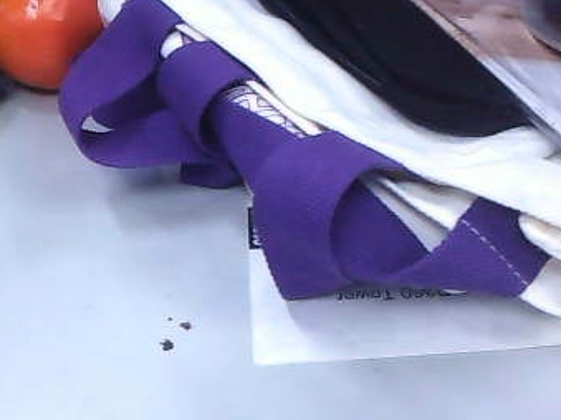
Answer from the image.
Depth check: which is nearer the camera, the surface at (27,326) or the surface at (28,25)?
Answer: surface at (27,326)
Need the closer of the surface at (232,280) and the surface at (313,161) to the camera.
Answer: surface at (313,161)
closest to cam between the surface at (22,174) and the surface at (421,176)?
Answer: surface at (421,176)
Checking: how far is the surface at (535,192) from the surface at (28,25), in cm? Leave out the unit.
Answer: 28.8
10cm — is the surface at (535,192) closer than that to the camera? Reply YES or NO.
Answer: NO
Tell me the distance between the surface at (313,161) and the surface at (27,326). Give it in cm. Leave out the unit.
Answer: 13.8
